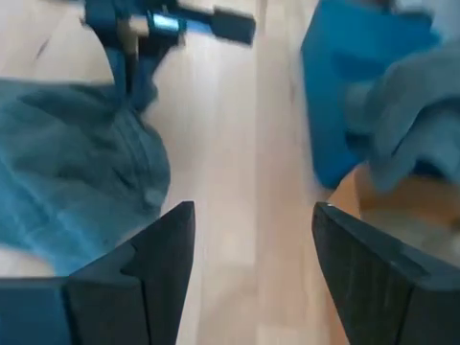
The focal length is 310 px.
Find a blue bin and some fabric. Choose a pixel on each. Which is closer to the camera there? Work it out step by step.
Blue bin: at (359, 37), depth ≈ 43.3 cm
Fabric: at (42, 172), depth ≈ 21.8 cm
Compare the depths: 21.8 < 43.3
Closer: fabric
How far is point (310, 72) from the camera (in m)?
0.387
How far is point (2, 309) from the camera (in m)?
0.035
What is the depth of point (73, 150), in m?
0.234
